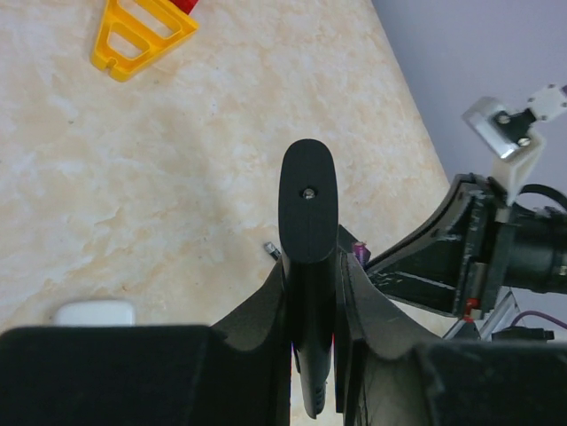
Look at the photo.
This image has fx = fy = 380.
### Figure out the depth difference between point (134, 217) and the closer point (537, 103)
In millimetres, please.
roughly 133 mm

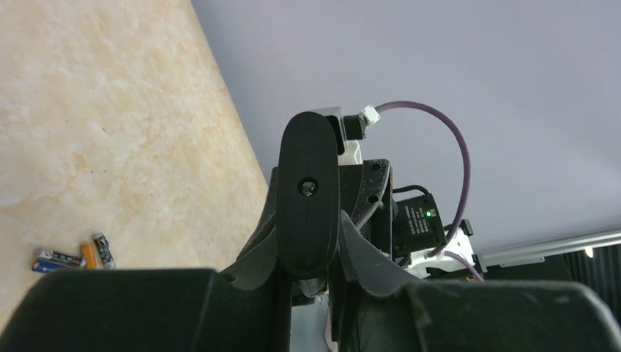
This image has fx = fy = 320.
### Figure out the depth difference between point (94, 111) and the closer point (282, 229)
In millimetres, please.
roughly 299 mm

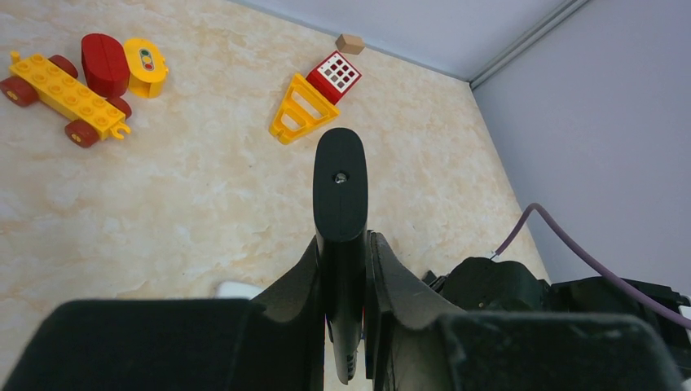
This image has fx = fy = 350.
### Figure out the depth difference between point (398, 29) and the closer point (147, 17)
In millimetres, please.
roughly 282 mm

